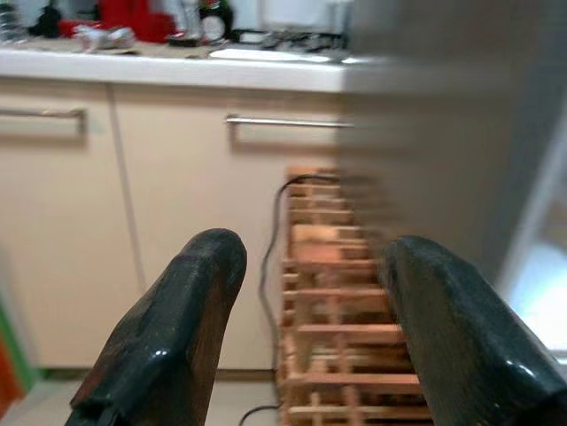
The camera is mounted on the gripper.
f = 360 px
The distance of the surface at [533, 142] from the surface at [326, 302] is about 21 centimeters.
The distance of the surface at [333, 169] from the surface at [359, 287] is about 28 centimeters.
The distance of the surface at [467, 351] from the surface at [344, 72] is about 51 centimeters.
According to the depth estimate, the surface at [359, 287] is 33 centimeters from the camera.
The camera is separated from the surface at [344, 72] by 51 centimeters.
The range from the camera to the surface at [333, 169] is 58 centimeters.
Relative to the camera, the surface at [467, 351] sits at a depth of 6 centimeters.
